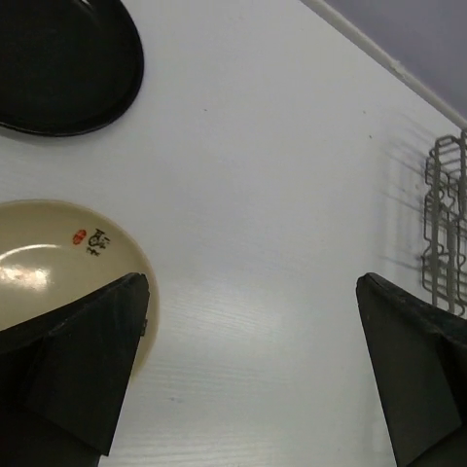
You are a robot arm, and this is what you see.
> Is the cream plate at pixel (29, 257) positioned less than 260mm from the arm's fingertips?
Yes
